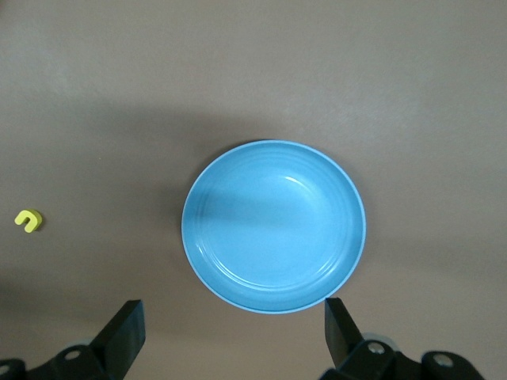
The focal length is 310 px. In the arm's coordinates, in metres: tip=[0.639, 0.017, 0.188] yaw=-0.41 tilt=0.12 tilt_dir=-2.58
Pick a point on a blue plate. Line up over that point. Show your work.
Blue plate: at (273, 223)
Spot straight below the gripper: (254, 209)
Error right in the picture ≈ 0.021 m
Error up in the picture ≈ -0.016 m
Picture right, in the arm's axes = (cos(yaw), sin(yaw)) = (cos(-0.41), sin(-0.41)) = (0.917, -0.399)
Picture up, in the arm's axes = (-sin(yaw), cos(yaw)) = (0.399, 0.917)
Move = error right × picture right + error up × picture up = 0.021 × (0.917, -0.399) + (-0.016) × (0.399, 0.917) = (0.013, -0.023) m
New position = tip + move = (0.639, 0.017) + (0.013, -0.023) = (0.652, -0.006) m
Length of the move = √(0.013² + (-0.023)²) = 0.026 m
Lined up to begin with (within 0.02 m)? 0.026 ≥ 0.02, so no
